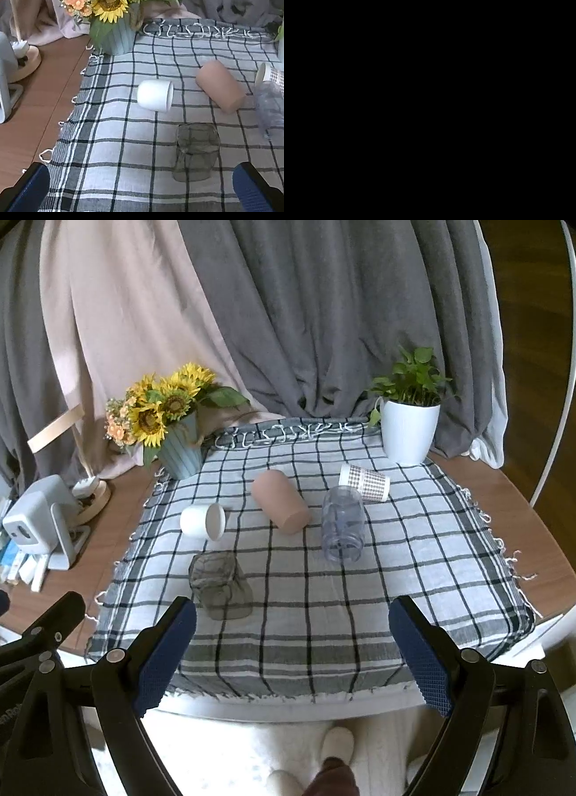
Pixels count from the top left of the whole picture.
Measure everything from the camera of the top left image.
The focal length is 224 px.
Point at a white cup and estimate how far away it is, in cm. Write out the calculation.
Position in the image: (155, 94)
Opposite edges: (152, 110), (156, 79)
Size in pixels = √((156 - 152)² + (110 - 79)²) = 31 px
Actual size ≈ 6.4 cm
Depth = focal length · actual size / size in pixels = 224 · 6.4 / 31 = 46.2 cm
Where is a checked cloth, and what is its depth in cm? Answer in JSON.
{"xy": [129, 192], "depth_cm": 34.6}
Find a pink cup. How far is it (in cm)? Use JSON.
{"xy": [220, 85], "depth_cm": 45.0}
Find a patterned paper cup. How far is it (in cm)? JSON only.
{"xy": [275, 78], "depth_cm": 46.6}
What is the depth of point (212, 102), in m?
0.49
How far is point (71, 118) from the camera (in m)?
0.47
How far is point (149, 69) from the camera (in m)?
0.59
